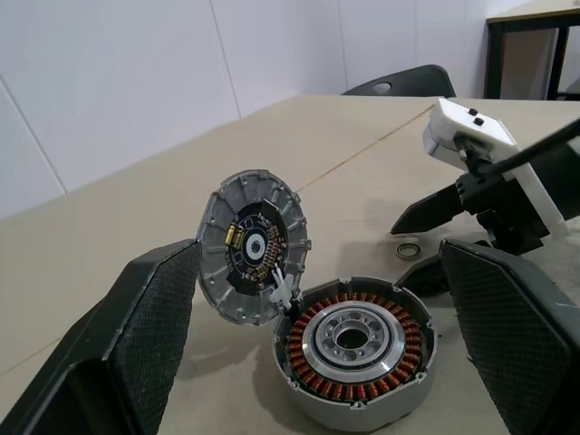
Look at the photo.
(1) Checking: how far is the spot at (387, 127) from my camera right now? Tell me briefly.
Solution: 58.9 cm or so.
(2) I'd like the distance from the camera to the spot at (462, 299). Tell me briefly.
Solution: Roughly 9.1 cm from the viewpoint.
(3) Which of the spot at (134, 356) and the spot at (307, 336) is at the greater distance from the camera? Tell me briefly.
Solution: It would be the spot at (307, 336).
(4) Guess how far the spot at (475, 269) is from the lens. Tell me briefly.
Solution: It's about 8.4 cm away.
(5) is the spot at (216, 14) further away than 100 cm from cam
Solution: no
